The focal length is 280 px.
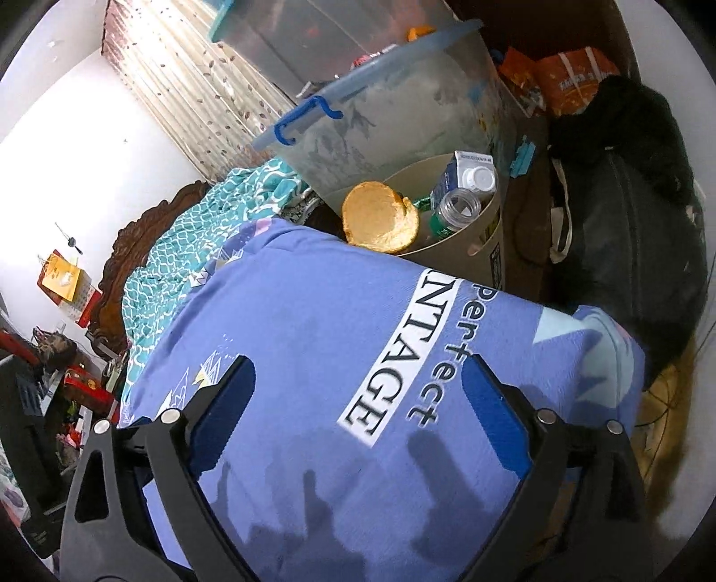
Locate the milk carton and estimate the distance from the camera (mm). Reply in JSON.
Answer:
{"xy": [465, 175], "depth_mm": 252}

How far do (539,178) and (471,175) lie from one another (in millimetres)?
430

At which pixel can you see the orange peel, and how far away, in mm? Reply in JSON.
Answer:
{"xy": [381, 220], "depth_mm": 313}

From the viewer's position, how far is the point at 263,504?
153 mm

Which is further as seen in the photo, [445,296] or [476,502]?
[445,296]

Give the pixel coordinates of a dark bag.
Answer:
[627,215]

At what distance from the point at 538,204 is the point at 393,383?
519 mm

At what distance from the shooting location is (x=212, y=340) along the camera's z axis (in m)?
0.397

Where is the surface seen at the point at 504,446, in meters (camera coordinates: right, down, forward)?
(0.050, 0.053, 0.073)

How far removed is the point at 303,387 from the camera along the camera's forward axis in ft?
0.711

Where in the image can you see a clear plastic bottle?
(454, 207)

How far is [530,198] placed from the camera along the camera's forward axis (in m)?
0.490

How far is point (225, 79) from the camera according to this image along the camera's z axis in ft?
3.600

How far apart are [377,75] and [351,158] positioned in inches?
7.19

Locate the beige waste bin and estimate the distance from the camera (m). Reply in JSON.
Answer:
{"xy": [483, 233], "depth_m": 0.265}

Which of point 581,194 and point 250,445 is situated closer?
point 250,445

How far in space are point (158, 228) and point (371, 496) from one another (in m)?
2.521

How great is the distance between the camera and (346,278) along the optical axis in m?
0.273

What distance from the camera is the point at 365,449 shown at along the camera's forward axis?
15.1 centimetres

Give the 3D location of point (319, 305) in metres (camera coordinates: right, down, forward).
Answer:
(-0.038, 0.017, 0.276)

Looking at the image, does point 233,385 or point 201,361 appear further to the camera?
point 201,361

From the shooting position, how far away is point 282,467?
17.1 centimetres
